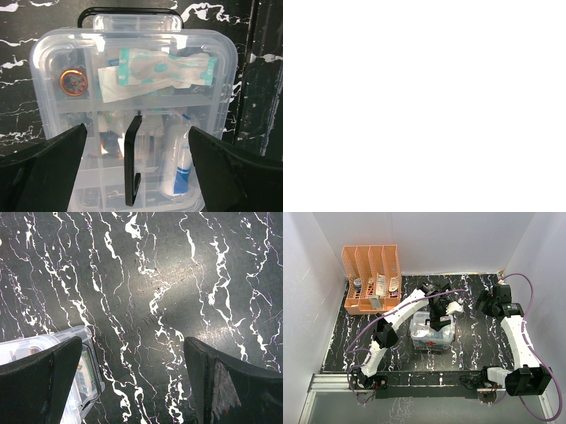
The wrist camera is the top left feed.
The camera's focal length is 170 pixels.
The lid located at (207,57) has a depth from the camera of 15.1 centimeters.
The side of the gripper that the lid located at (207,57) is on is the right.
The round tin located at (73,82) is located 6.8 centimeters from the end effector's fingertips.
